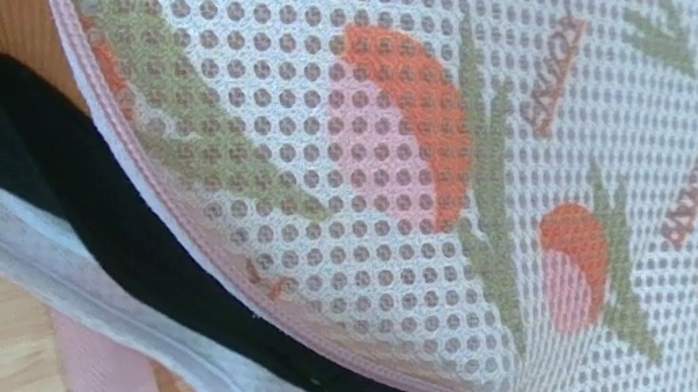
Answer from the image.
Could you check which is nearer to the camera, the point at 537,57 or the point at 280,165?
Answer: The point at 280,165.
Could you check which is nearer to the camera, the point at 495,208 or the point at 231,118?
Answer: The point at 231,118.
Could you check which is nearer to the camera, the point at 114,238 or the point at 415,372?
Answer: The point at 415,372.
Camera-to-point at 464,179 range?
Answer: 150 millimeters.
The point at 114,238 from the point at 231,118, distance?
Answer: 64 millimeters.
